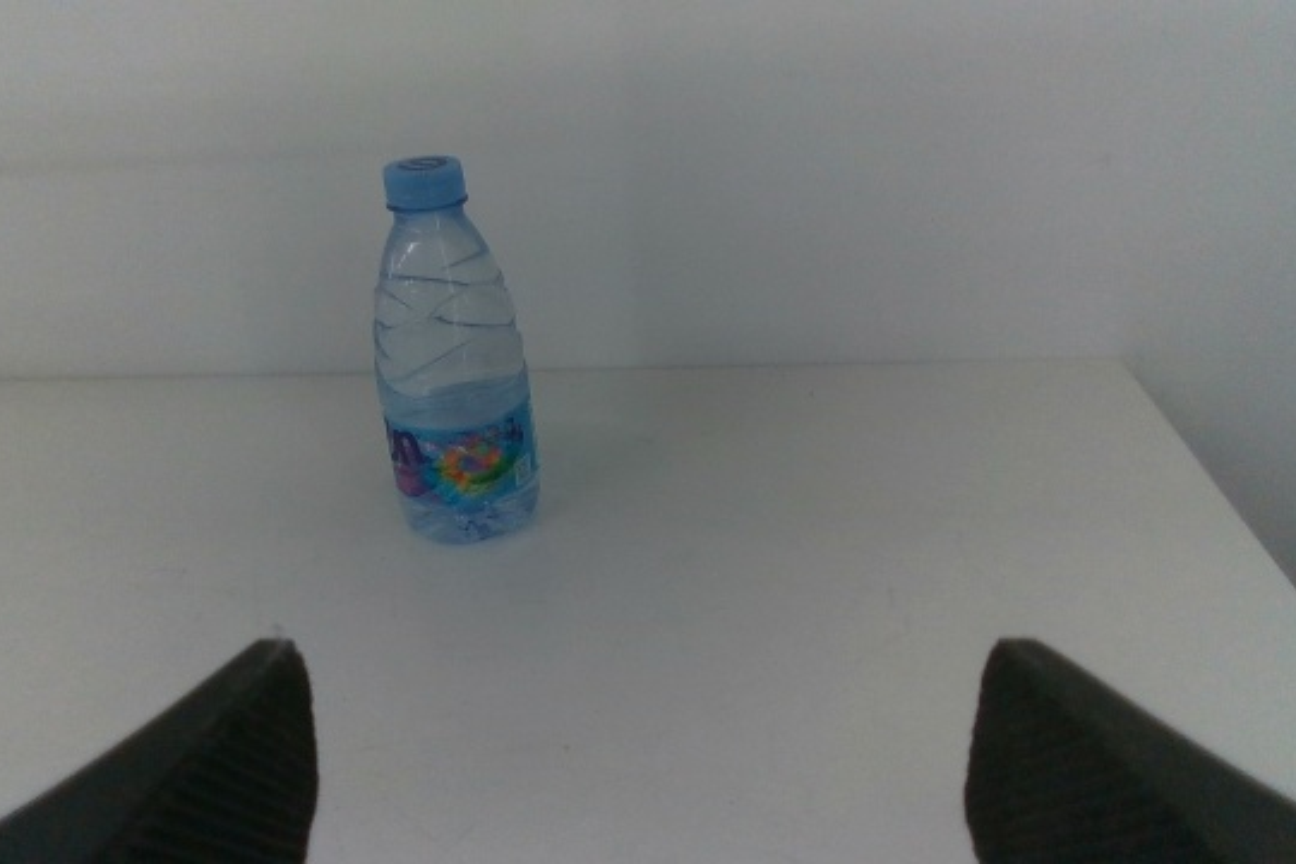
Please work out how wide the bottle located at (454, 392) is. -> approximately 2.5 in
